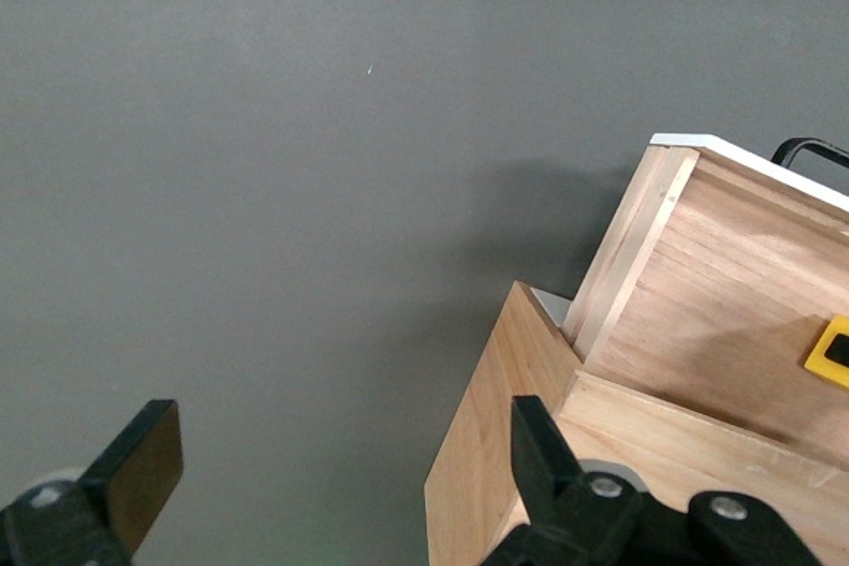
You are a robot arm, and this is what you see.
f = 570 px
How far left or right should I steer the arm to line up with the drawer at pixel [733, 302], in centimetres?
right by 28.7 centimetres
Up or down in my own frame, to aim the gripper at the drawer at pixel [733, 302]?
down
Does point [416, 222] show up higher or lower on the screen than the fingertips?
higher
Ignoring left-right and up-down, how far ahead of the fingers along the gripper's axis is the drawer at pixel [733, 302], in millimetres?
282 millimetres
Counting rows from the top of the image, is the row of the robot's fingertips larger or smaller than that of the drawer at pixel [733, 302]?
larger
